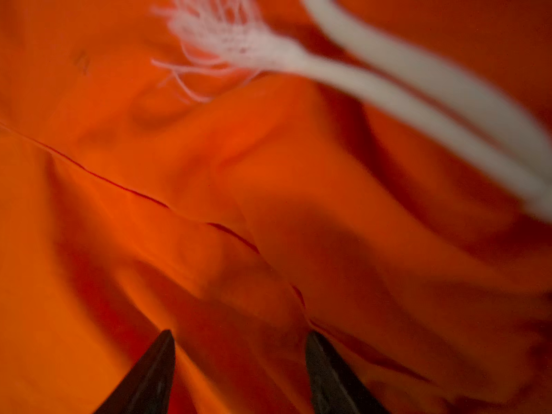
Query: Camera distance of the spot at pixel (165, 124)? In meters, please. Round it. Return JSON.
Result: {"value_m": 0.08}
Query: In this picture, how far from the camera is the spot at pixel (171, 328)? In meters, please. Round it. Return JSON.
Result: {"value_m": 0.10}
Query: Distance of the spot at pixel (298, 322) from the lens? In meters, please. Round it. Return JSON.
Result: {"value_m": 0.10}
Query: What's the as-the-crow-flies distance from the spot at pixel (171, 328) to the spot at pixel (21, 47)? In meters, please. Round it. Return JSON.
Result: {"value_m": 0.14}
Query: Where along the depth axis is the spot at pixel (21, 47), counting from the camera? In meters, please. Round it. Return JSON.
Result: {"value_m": 0.09}
